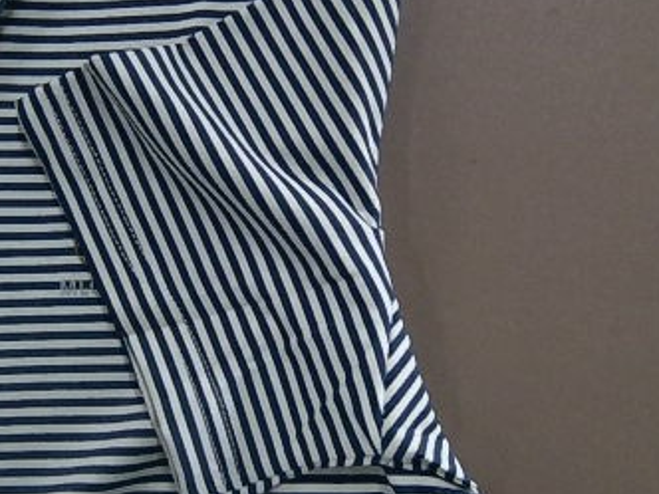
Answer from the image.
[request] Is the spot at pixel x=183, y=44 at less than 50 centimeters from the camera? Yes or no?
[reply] yes
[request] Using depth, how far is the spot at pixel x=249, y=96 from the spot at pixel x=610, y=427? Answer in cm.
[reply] approx. 17.5 centimeters
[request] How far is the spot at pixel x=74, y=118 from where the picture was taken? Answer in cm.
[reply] approx. 33.4 centimeters
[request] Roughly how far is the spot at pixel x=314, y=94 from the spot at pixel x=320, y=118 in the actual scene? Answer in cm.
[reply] approx. 0.9 centimeters
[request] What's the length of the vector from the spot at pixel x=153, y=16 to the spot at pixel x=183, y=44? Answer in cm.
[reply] approx. 1.5 centimeters
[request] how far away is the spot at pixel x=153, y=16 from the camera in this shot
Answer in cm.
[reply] approx. 34.4 centimeters
